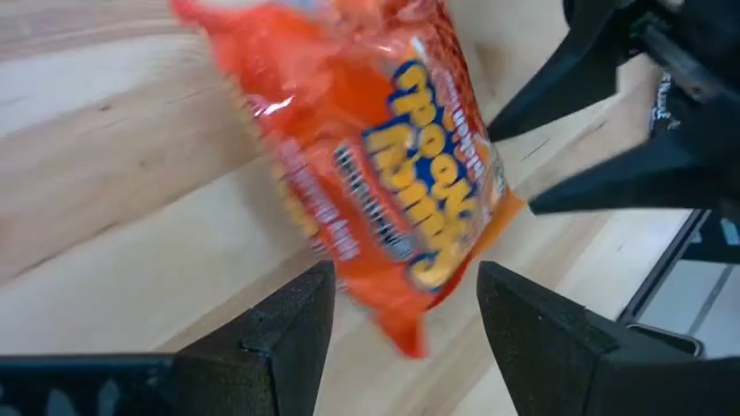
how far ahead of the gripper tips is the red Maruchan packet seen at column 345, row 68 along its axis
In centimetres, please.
4.1
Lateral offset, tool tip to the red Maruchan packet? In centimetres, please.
left: 2.0
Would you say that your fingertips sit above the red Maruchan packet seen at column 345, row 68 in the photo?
no
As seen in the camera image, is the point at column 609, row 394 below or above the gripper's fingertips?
below
